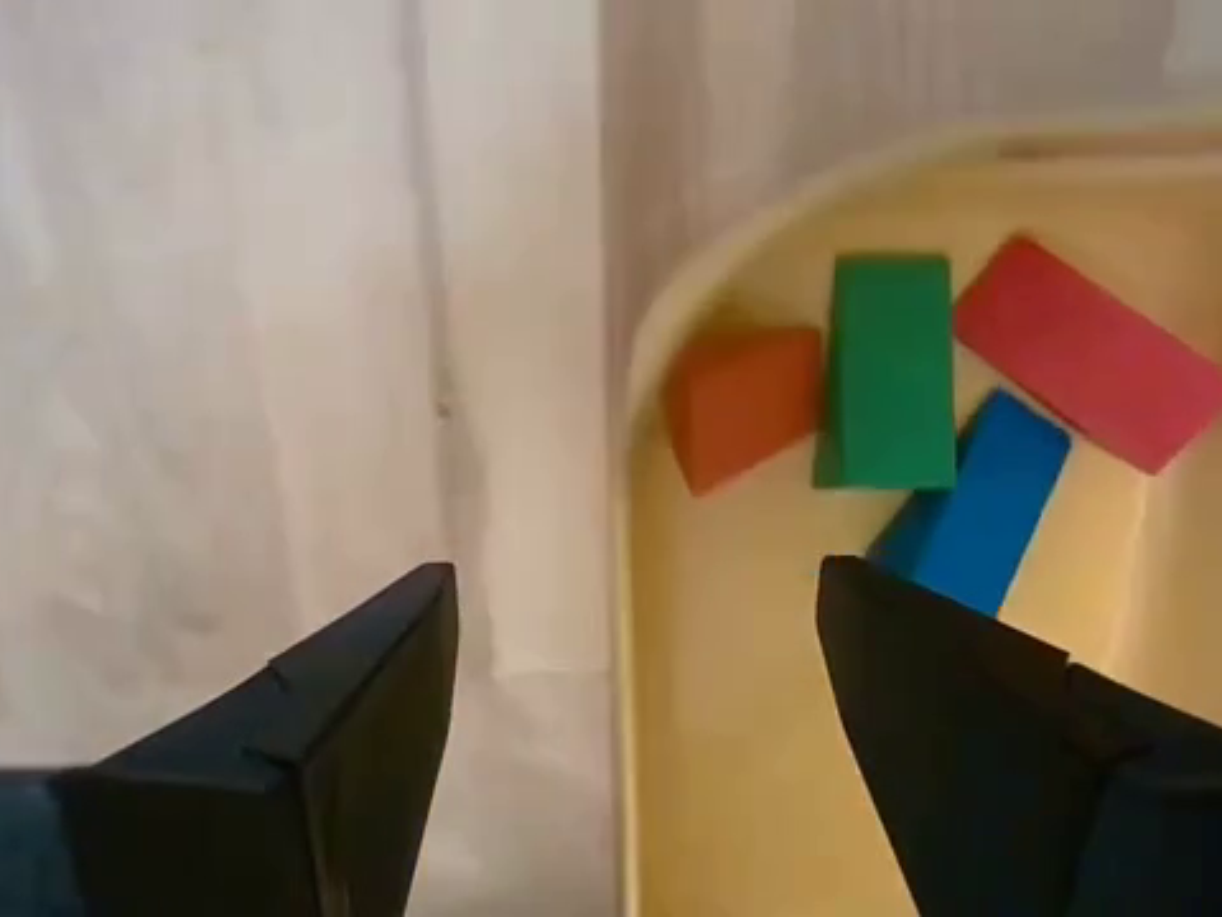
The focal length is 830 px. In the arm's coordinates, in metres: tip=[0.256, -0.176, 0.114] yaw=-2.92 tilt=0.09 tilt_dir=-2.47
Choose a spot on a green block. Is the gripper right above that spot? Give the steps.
Green block: pixel (887, 449)
Going straight down, the gripper lands at: (558, 399)
Offset right in the image ≈ 0.085 m
Offset up in the image ≈ -0.011 m
Image right, in the arm's axes = (cos(yaw), sin(yaw)) = (cos(-2.92), sin(-2.92)) = (-0.976, -0.220)
Image up, in the arm's axes = (-sin(yaw), cos(yaw)) = (0.220, -0.976)
Move = offset right · image right + offset up · image up = 0.085 · (-0.976, -0.220) + (-0.011) · (0.220, -0.976) = (-0.085, -0.008) m
New position = tip + move = (0.256, -0.176) + (-0.085, -0.008) = (0.171, -0.184) m
Length of the move = √((-0.085)² + (-0.008)²) = 0.085 m
Lined up (within 0.02 m)? 0.085 ≥ 0.02, so no
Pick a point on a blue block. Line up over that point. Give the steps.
Blue block: pixel (953, 538)
Going straight down, the gripper lands at: (558, 399)
Offset right in the image ≈ 0.106 m
Offset up in the image ≈ -0.036 m
Image right, in the arm's axes = (cos(yaw), sin(yaw)) = (cos(-2.92), sin(-2.92)) = (-0.976, -0.220)
Image up, in the arm's axes = (-sin(yaw), cos(yaw)) = (0.220, -0.976)
Move = offset right · image right + offset up · image up = 0.106 · (-0.976, -0.220) + (-0.036) · (0.220, -0.976) = (-0.111, 0.012) m
New position = tip + move = (0.256, -0.176) + (-0.111, 0.012) = (0.145, -0.164) m
Length of the move = √((-0.111)² + 0.012²) = 0.112 m
Lined up before moving (within 0.02 m)? 0.112 ≥ 0.02, so no
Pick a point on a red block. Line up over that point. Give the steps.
Red block: pixel (1136, 390)
Going straight down, the gripper lands at: (558, 399)
Offset right in the image ≈ 0.152 m
Offset up in the image ≈ 0.004 m
Image right, in the arm's axes = (cos(yaw), sin(yaw)) = (cos(-2.92), sin(-2.92)) = (-0.976, -0.220)
Image up, in the arm's axes = (-sin(yaw), cos(yaw)) = (0.220, -0.976)
Move = offset right · image right + offset up · image up = 0.152 · (-0.976, -0.220) + 0.004 · (0.220, -0.976) = (-0.147, -0.037) m
New position = tip + move = (0.256, -0.176) + (-0.147, -0.037) = (0.109, -0.213) m
Length of the move = √((-0.147)² + (-0.037)²) = 0.152 m
Lined up before moving (within 0.02 m)? 0.152 ≥ 0.02, so no
